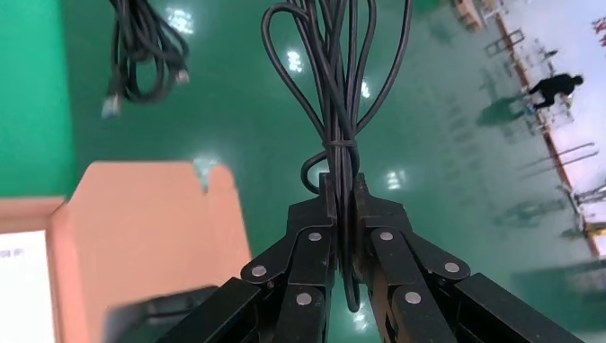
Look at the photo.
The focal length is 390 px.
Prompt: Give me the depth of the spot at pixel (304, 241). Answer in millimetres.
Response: It's roughly 114 millimetres from the lens.

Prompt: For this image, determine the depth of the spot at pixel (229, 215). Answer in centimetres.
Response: 56 centimetres, roughly.

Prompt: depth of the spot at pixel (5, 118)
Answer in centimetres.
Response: I'd estimate 45 centimetres.

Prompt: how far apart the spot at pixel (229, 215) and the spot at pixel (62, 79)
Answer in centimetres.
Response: I'd say 27 centimetres.

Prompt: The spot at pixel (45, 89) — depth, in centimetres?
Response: It's roughly 49 centimetres from the lens.

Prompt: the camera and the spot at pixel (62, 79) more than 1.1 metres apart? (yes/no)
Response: No.

